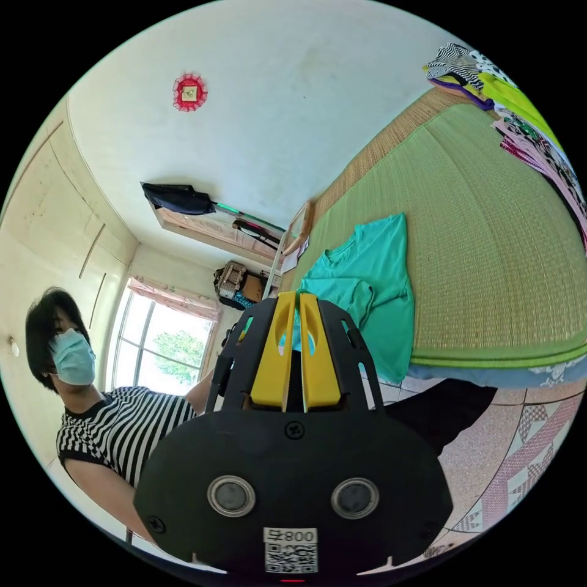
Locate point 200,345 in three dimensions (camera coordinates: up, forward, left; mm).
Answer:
(-995, 3359, 2076)

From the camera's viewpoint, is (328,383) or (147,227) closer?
(328,383)

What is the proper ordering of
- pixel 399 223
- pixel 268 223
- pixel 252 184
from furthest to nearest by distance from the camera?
pixel 268 223 > pixel 252 184 > pixel 399 223

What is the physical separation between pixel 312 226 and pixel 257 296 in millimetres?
2111

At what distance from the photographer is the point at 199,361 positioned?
130.85 inches

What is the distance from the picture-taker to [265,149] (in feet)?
3.139

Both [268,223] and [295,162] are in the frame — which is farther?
[268,223]

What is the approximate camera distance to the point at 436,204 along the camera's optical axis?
336mm

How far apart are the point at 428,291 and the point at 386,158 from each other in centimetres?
71.8

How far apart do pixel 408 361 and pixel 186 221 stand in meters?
2.839

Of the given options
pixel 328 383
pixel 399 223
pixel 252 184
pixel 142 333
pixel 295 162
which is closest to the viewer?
pixel 328 383

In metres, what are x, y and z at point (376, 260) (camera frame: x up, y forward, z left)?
(0.119, 0.486, -0.250)

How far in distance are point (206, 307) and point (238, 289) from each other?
0.974 m

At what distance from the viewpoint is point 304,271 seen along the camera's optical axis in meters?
1.118

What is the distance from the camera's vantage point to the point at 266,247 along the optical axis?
2.371 metres

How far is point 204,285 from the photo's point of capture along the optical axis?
10.920ft

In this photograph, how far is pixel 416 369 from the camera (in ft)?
0.988

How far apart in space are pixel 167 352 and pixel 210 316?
1373 millimetres

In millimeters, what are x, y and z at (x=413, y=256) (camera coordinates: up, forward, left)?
(113, 381, -311)

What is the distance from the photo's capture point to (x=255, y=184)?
4.312ft

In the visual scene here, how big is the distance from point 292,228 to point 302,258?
1.701 ft

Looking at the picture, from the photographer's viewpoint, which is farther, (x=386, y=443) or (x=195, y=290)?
(x=195, y=290)

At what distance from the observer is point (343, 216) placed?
2.753ft
